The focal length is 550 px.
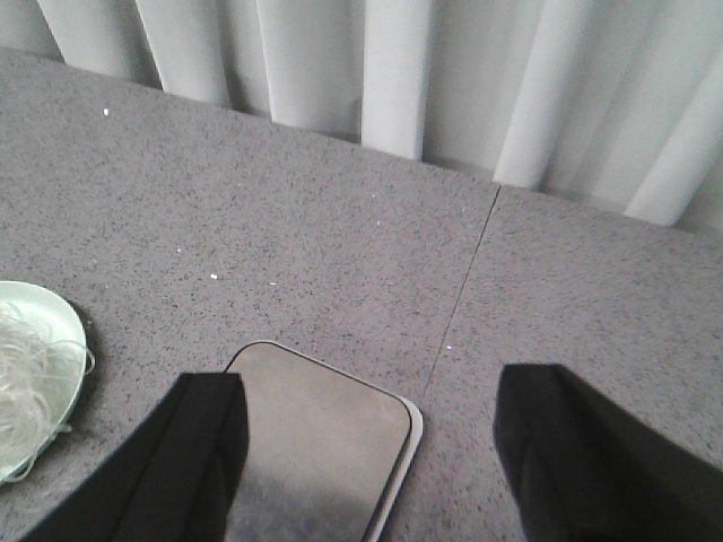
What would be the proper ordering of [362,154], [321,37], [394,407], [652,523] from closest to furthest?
[652,523]
[394,407]
[321,37]
[362,154]

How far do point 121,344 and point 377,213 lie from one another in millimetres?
256

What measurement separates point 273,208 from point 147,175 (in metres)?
0.140

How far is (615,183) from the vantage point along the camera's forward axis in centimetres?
54.9

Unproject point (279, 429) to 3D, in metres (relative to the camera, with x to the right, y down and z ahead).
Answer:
(-0.052, 0.113, 0.367)

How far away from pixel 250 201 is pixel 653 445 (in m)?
0.501

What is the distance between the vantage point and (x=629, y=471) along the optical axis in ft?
0.252

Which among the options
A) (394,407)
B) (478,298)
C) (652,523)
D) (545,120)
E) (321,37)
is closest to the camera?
(652,523)

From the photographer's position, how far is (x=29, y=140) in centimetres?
60.5

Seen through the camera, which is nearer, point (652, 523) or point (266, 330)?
point (652, 523)

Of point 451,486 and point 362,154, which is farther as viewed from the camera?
point 362,154

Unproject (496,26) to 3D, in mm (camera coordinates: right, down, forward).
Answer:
(122, -203, 493)

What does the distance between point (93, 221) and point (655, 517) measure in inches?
21.57

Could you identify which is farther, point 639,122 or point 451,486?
point 639,122

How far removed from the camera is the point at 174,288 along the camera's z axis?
1.586 ft

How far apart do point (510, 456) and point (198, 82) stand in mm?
628

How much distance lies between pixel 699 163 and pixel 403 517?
1.251 feet

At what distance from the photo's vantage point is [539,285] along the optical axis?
1.613ft

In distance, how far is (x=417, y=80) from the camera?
0.523 m

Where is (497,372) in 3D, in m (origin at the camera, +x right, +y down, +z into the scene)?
(0.109, 0.089, 0.436)

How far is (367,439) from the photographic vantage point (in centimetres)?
36.3

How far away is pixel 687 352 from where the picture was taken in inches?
17.72

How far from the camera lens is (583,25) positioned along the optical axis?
440mm
